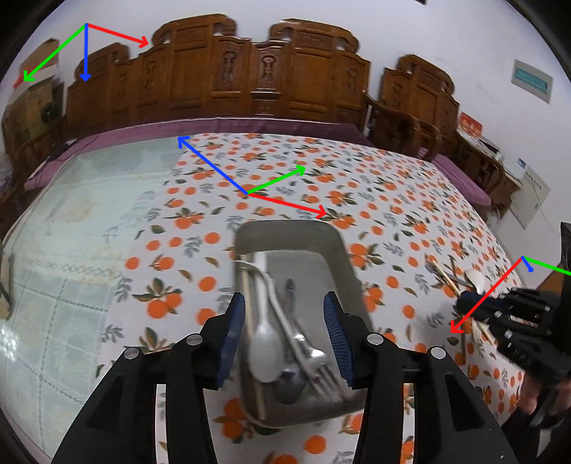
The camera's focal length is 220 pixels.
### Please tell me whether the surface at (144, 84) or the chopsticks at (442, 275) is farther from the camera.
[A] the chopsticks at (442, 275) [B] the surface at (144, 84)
[B] the surface at (144, 84)

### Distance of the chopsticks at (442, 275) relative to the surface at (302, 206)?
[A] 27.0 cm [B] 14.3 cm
[A] 27.0 cm

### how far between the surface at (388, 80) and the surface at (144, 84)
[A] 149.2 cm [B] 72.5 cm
[A] 149.2 cm

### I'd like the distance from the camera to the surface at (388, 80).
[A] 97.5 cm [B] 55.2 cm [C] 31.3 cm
[A] 97.5 cm

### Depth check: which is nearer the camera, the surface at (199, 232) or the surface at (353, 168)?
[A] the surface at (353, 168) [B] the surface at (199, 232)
[B] the surface at (199, 232)

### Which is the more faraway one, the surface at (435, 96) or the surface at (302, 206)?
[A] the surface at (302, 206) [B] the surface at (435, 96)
[B] the surface at (435, 96)

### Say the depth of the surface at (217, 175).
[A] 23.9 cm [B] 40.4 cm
[B] 40.4 cm

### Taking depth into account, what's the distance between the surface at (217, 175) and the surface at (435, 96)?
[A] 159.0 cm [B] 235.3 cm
[A] 159.0 cm

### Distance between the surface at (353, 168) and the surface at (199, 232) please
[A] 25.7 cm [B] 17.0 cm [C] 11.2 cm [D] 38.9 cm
[D] 38.9 cm

